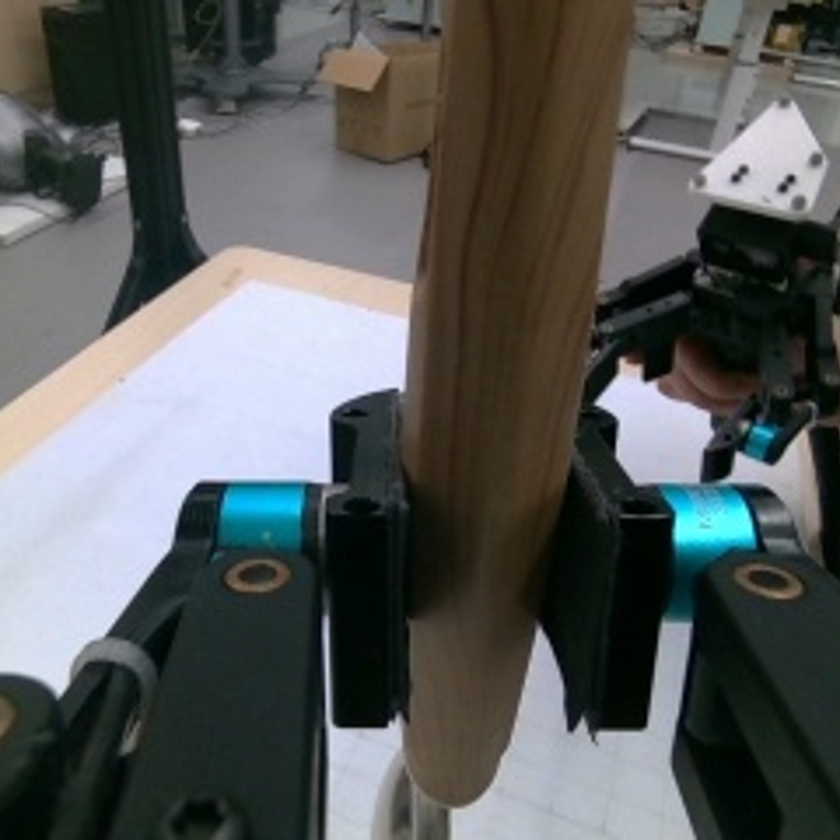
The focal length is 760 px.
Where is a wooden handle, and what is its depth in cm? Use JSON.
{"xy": [533, 50], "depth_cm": 6.4}
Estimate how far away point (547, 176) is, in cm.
6.9
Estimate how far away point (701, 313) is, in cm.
37.3
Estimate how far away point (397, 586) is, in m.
0.081
